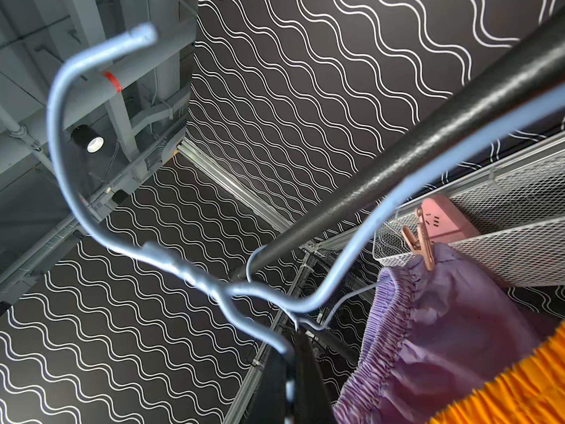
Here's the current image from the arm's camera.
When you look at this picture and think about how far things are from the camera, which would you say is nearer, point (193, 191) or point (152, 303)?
Point (152, 303) is closest.
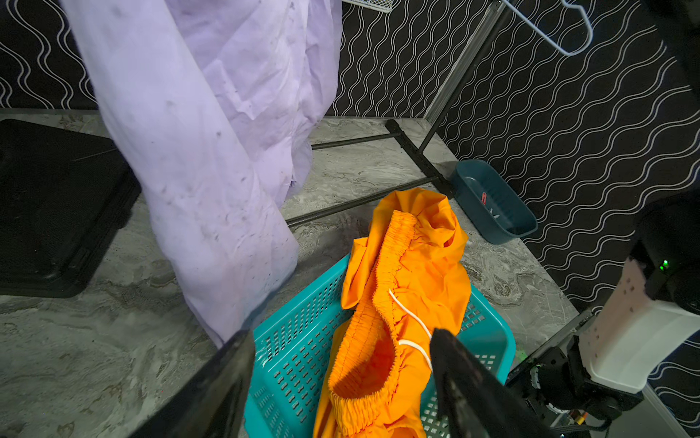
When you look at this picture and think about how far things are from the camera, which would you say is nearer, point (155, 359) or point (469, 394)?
Point (469, 394) is closest.
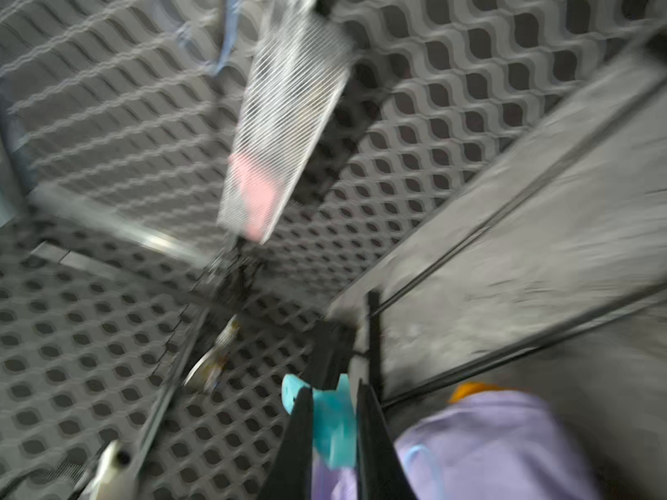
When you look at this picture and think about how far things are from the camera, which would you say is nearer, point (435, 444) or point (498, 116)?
Point (435, 444) is closest.
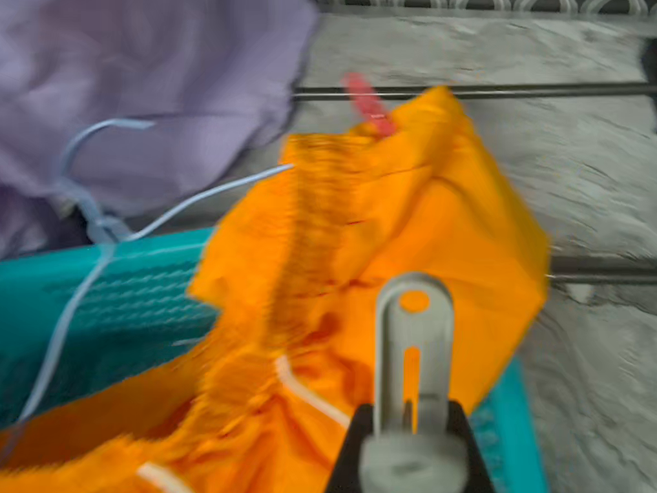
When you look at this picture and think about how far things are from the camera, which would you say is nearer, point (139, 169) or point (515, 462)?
Point (515, 462) is closest.
